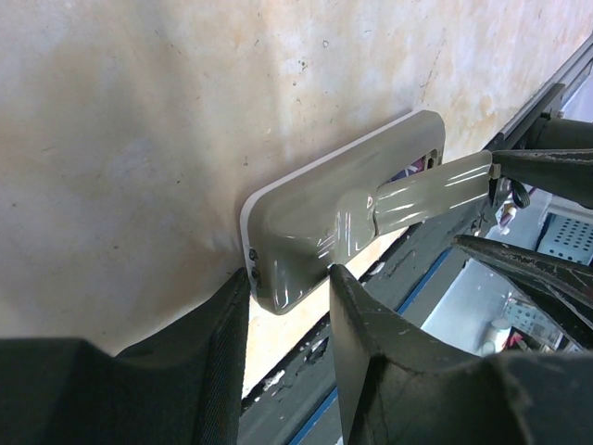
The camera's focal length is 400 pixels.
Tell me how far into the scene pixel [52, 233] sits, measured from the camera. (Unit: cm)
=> 9 cm.
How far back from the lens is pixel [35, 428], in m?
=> 0.03 m.
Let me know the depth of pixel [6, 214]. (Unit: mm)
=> 84 mm.
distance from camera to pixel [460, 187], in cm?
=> 17 cm.
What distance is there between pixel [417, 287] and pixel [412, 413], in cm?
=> 27 cm.
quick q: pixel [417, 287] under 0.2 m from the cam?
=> No.
